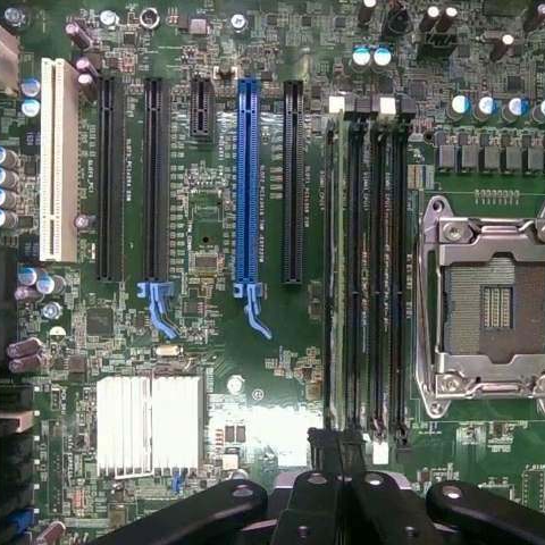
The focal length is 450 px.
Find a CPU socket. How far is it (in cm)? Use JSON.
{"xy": [499, 294], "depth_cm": 21.1}
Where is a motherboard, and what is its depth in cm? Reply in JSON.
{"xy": [382, 218], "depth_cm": 21.0}
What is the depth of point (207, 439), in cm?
20.8
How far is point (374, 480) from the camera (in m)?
0.103
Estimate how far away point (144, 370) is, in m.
0.207
